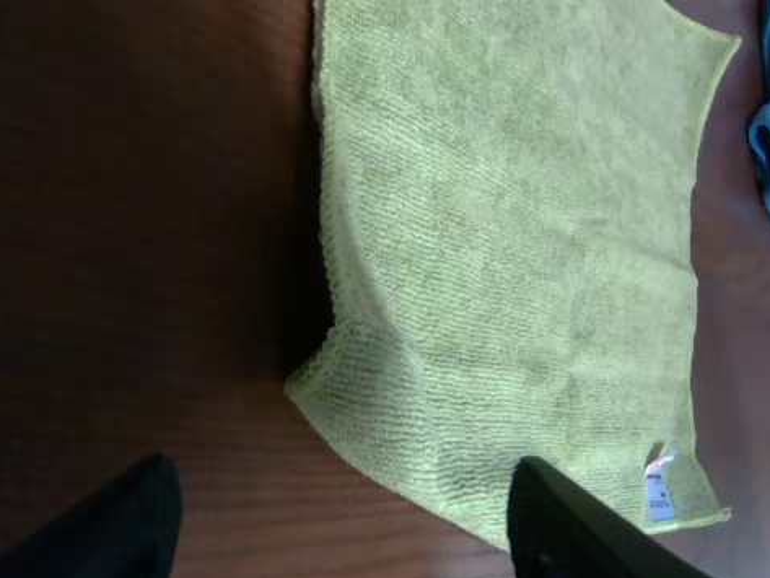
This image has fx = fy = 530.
To be level with the lime-green cloth @ (515, 108), the gripper must still advance 14.3 centimeters.
Expressed in the hand's own frame, the displacement to the small white tag @ (658, 497) is 16.9 centimeters to the right, 14.6 centimeters down and 13.1 centimeters forward.
Aligning the claw with the lime-green cloth @ (515, 108) in the gripper's frame takes 6.8 centimeters to the right and 4.7 centimeters up.
